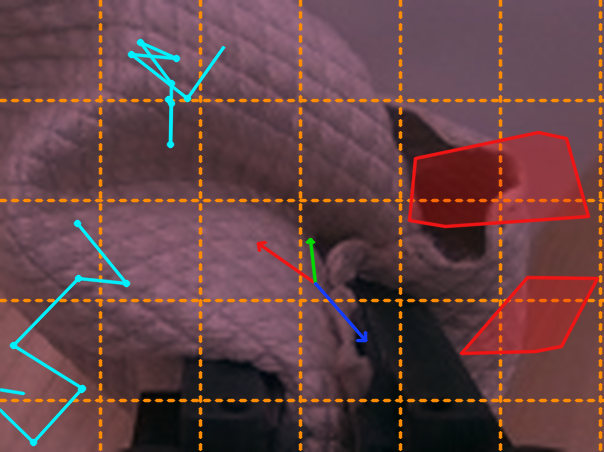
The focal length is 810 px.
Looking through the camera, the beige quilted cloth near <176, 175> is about 9 cm away.
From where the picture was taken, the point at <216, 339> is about 8 cm away.
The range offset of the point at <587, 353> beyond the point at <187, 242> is 11 cm.
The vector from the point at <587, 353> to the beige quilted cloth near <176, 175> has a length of 14 cm.
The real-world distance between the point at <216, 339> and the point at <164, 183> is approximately 2 cm.
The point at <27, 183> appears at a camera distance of 8 cm.
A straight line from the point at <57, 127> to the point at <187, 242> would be 2 cm long.
